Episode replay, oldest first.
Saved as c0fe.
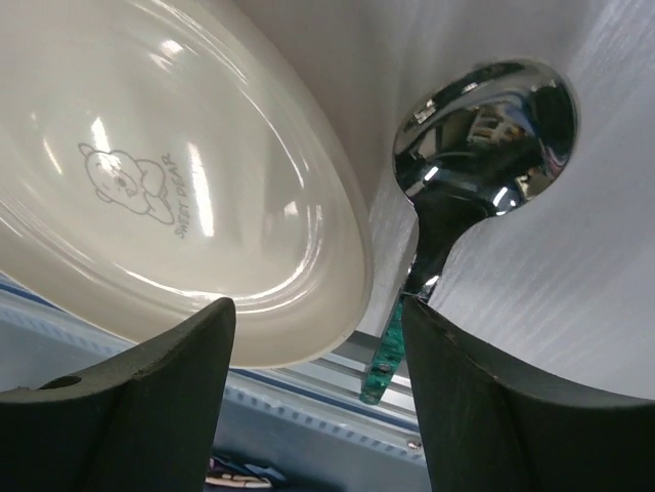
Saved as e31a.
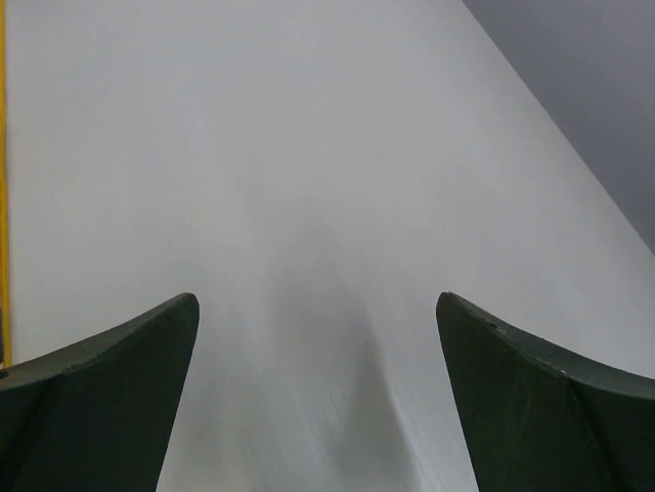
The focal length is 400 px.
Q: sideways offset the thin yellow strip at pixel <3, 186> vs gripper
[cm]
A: My estimate is 17.2 cm left.
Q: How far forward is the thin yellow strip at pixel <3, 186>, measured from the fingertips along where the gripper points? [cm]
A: Looks like 8.5 cm.
